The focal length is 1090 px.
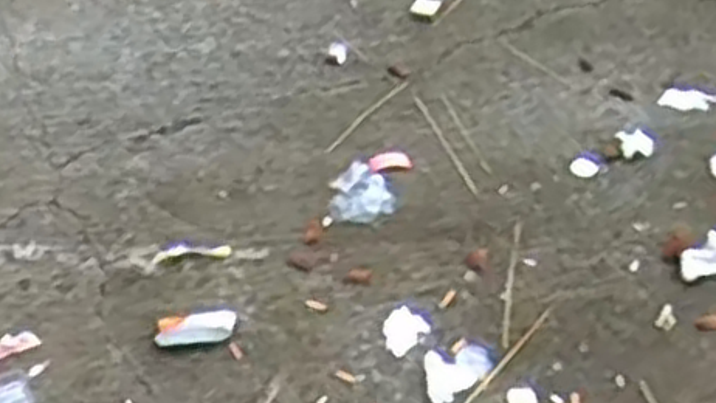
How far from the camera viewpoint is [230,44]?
8.883 ft

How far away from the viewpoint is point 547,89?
8.350 feet

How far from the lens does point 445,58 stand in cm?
265.0

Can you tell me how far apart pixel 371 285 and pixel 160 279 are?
1.274 feet

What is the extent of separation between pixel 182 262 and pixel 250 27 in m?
0.937

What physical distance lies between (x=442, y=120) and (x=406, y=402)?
2.748 ft

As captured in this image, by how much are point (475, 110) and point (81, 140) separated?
2.879 feet

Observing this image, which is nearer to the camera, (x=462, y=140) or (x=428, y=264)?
(x=428, y=264)

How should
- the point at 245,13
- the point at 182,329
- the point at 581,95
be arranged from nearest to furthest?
the point at 182,329 → the point at 581,95 → the point at 245,13

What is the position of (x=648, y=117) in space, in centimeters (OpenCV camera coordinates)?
(63.2, -18.5, 239.6)

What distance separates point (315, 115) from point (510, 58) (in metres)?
0.554

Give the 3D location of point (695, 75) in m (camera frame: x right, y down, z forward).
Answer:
(0.819, -0.309, 2.674)

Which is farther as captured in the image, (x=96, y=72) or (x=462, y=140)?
(x=96, y=72)

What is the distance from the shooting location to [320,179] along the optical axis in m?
2.248

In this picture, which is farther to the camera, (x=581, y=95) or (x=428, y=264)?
(x=581, y=95)

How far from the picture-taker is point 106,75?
2.571 meters

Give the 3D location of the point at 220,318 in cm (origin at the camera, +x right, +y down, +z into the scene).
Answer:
(-24.1, 20.4, 190.7)

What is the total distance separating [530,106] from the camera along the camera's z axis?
2.471 metres

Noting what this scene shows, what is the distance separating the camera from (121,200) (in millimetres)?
2180

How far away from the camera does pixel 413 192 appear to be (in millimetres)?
2195

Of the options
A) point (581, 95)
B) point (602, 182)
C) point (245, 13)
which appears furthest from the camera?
point (245, 13)

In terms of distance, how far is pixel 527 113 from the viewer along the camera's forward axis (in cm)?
244.4

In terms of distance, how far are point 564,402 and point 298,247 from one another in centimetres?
59.4
